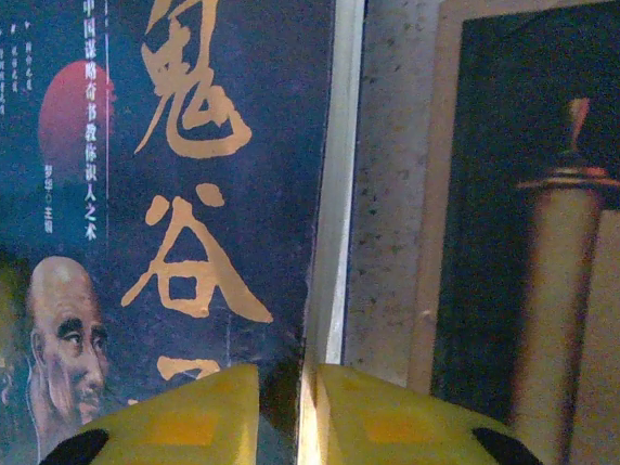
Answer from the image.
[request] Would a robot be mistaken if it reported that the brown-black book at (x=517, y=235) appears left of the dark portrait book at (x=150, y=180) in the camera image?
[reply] yes
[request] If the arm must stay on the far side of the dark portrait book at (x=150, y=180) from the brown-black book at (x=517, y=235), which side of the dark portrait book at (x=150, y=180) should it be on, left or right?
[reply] left
